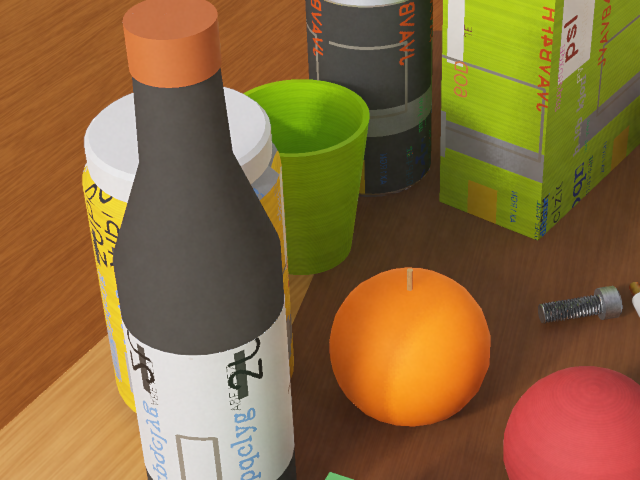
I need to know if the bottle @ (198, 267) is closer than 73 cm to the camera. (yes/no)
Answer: yes
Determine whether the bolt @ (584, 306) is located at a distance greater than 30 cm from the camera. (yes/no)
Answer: yes
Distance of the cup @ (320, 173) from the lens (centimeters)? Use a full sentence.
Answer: In this image, the depth of the cup @ (320, 173) is roughly 65.6 cm.
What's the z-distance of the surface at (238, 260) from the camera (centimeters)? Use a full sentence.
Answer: The estimated depth of the surface at (238, 260) from the camera is 46.9 cm.
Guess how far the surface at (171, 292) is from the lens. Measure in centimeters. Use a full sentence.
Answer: Along the camera's viewing axis, the surface at (171, 292) is 46.8 cm out.
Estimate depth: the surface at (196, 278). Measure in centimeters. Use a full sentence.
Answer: The surface at (196, 278) appears at a camera distance of 46.6 cm.
